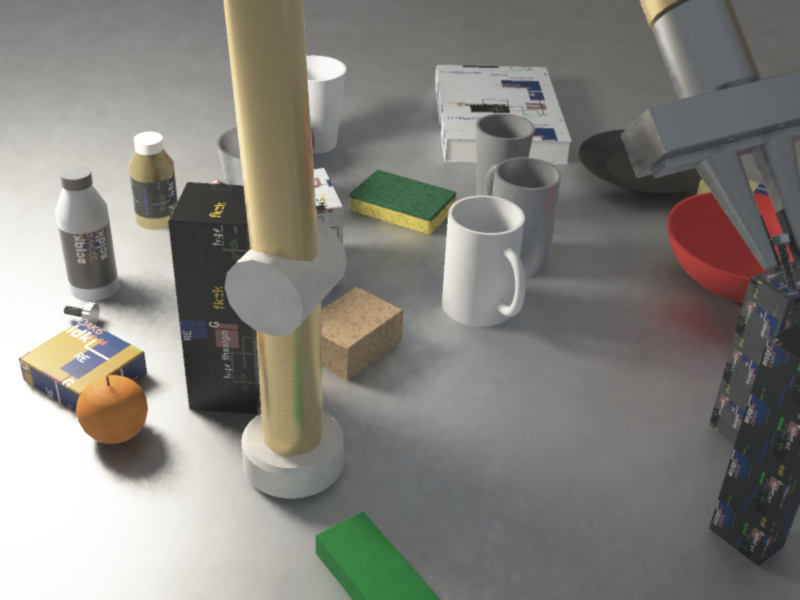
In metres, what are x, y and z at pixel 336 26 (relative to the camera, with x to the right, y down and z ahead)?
(-0.106, -0.456, 1.723)

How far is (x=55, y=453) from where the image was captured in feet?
2.926

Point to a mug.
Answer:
(483, 261)

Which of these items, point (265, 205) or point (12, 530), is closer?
point (265, 205)

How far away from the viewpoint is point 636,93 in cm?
154.6

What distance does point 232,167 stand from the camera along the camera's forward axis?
45.44 inches

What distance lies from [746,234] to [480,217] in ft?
1.589

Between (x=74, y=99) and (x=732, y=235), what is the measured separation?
911 mm

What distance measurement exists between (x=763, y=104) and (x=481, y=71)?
3.080 ft

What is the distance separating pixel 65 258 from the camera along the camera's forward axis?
1.052 m

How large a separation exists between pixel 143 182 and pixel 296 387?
1.474ft

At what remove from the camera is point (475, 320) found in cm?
105.7

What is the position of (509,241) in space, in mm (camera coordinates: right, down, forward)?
(107, -57, 1009)

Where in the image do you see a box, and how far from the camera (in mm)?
(79, 361), 950 mm

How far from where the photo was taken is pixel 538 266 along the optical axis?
44.74 inches

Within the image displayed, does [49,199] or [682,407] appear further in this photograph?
[49,199]

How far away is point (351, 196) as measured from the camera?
1225 mm

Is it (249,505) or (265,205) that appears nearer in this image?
(265,205)

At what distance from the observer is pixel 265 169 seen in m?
0.698
